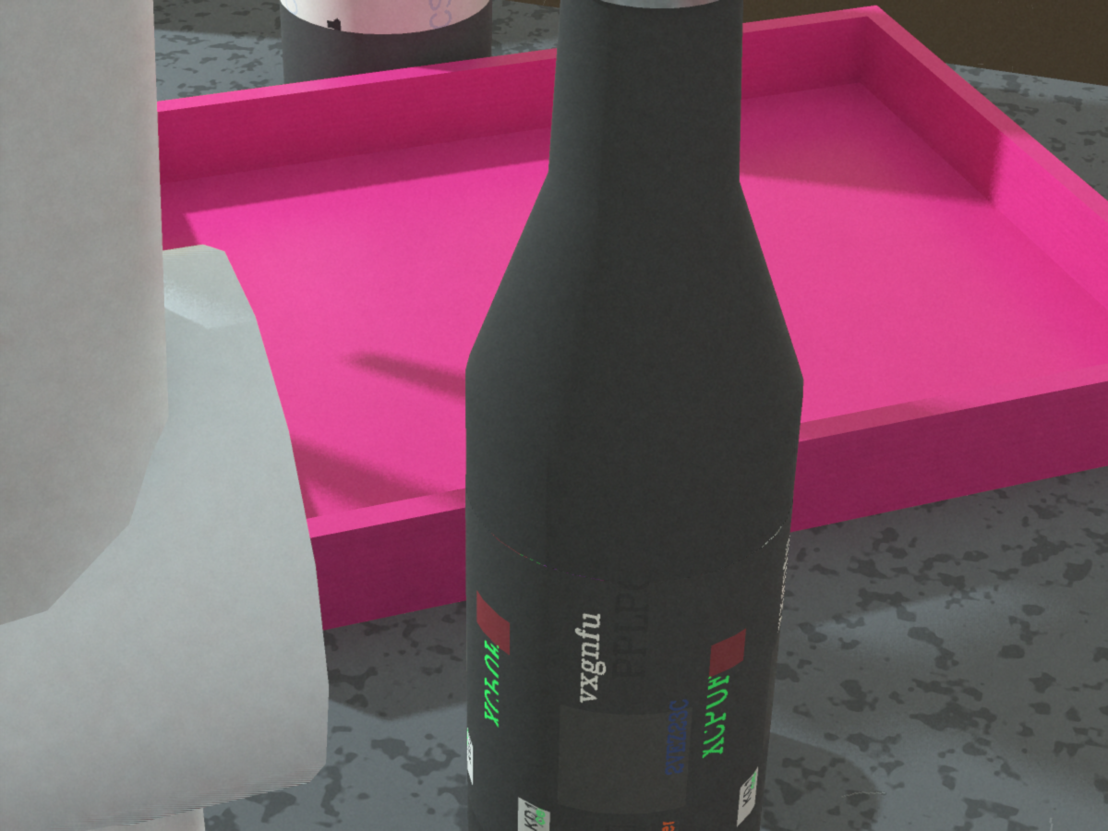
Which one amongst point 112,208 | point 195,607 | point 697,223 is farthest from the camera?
point 697,223

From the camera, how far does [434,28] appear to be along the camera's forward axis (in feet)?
2.42

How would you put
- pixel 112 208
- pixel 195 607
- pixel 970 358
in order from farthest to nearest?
pixel 970 358
pixel 195 607
pixel 112 208

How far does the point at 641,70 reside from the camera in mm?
331

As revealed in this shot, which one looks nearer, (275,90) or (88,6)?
(88,6)

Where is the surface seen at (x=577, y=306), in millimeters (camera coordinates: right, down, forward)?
(4, -18, 351)

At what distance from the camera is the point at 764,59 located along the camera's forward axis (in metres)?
0.78

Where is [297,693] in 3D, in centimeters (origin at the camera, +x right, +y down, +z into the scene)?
(-3.1, 3.3, 25.7)

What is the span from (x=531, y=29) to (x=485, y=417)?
1.619ft

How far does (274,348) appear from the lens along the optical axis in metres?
0.64

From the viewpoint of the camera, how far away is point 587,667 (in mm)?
380

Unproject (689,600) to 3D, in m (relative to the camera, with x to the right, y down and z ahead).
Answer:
(0.023, 0.032, 0.372)

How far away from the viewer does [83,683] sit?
24.7 cm

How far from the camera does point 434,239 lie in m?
0.69

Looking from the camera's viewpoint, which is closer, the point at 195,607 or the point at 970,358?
the point at 195,607

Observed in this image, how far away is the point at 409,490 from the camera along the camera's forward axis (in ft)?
1.90

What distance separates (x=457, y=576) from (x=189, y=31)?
1.198ft

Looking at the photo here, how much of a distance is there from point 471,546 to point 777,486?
5.8 centimetres

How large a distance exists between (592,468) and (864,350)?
0.982 ft

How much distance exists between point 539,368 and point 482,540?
4.1 cm

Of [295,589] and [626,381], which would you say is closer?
[295,589]

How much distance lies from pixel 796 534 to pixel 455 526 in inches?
3.84

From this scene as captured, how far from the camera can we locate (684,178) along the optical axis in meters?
0.34
